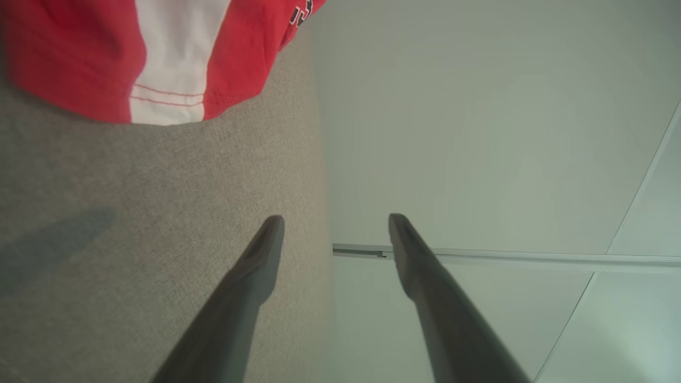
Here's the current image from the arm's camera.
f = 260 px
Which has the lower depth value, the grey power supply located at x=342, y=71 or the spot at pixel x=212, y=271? No grey power supply in view
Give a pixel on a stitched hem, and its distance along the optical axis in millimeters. x=167, y=103, 121 millimeters
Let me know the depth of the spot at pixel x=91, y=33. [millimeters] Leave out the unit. 84
